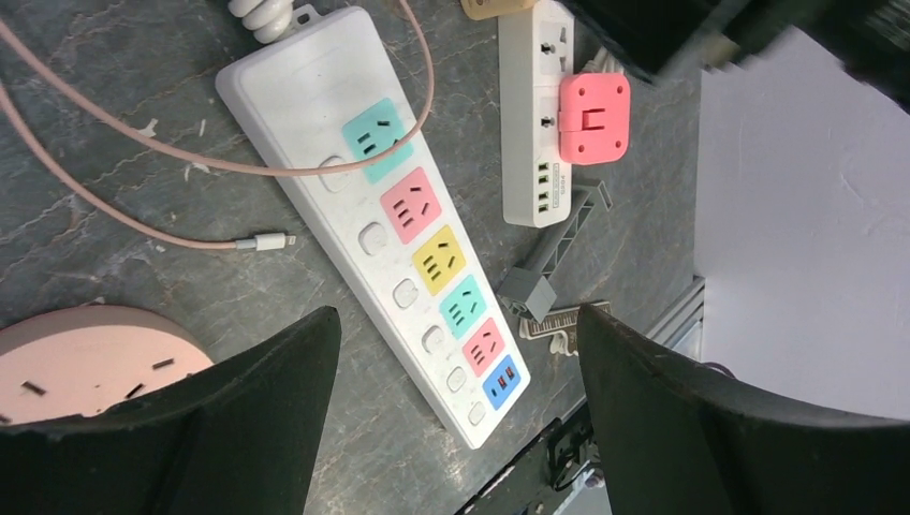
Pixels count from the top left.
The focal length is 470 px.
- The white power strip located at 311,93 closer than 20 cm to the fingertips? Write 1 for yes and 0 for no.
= 1
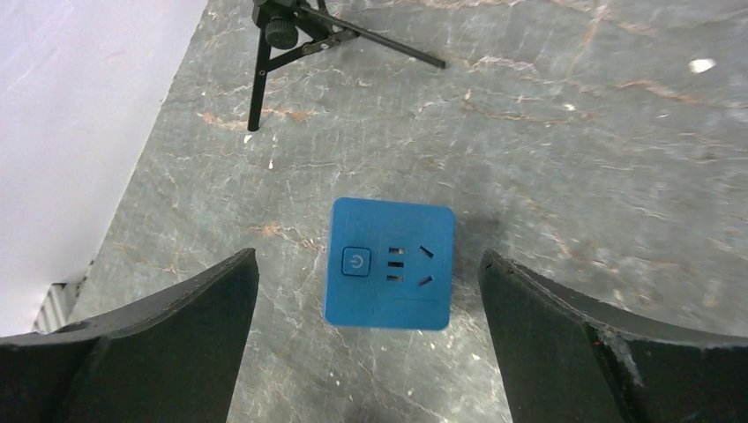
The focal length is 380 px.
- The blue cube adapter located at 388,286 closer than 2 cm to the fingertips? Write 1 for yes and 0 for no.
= 0
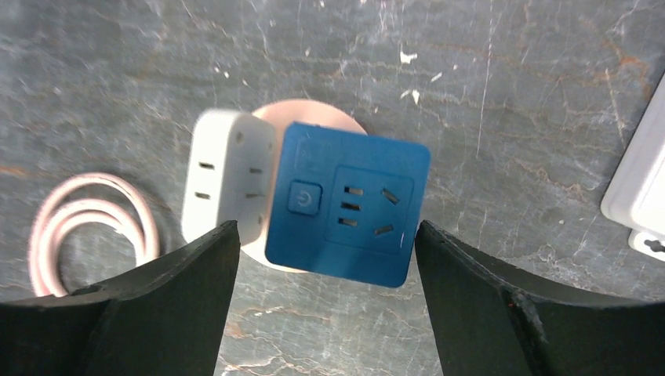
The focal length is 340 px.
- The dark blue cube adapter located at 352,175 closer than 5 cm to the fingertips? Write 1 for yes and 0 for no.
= 1
